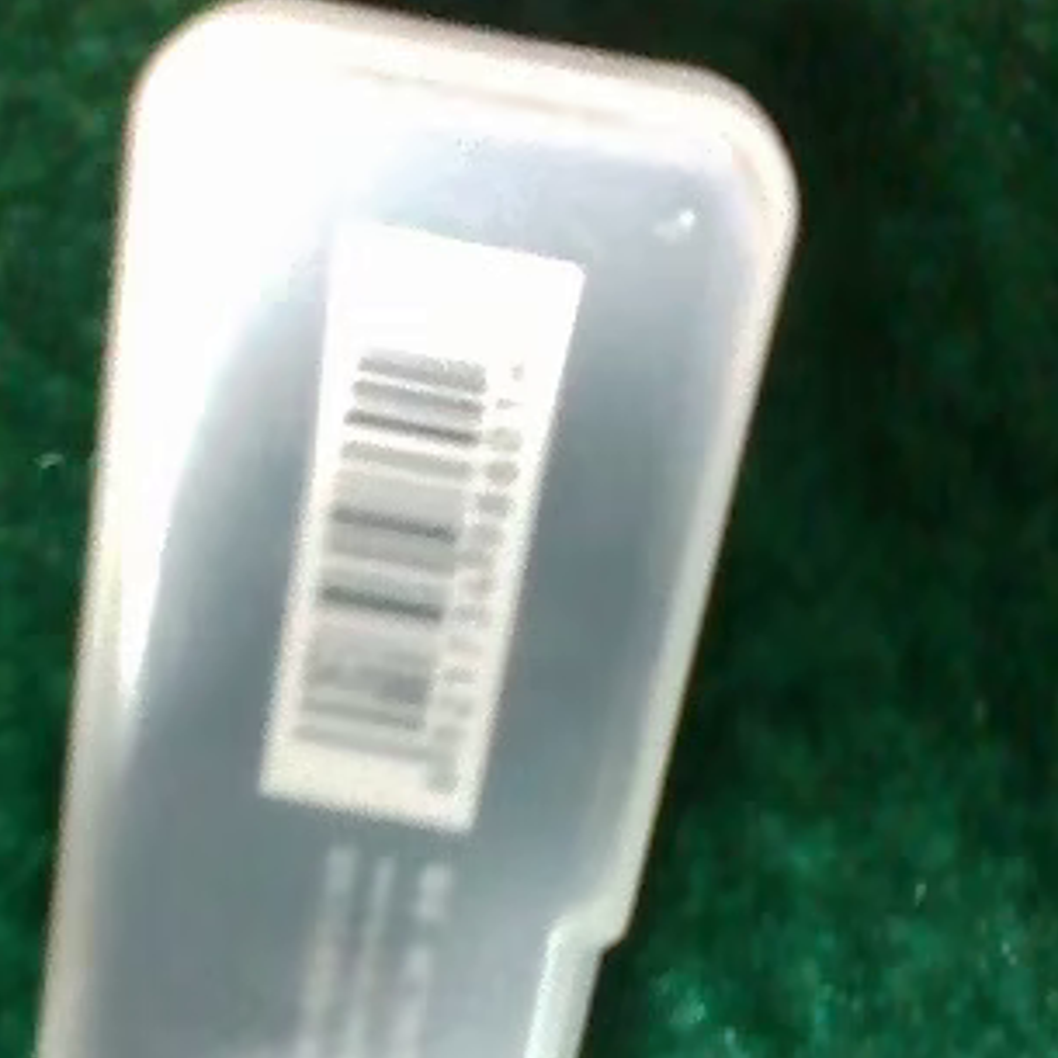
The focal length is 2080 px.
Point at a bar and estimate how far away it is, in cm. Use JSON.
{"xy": [376, 834], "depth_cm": 12.7}
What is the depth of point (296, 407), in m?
0.116
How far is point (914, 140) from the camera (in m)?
0.123
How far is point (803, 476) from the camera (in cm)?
13.2
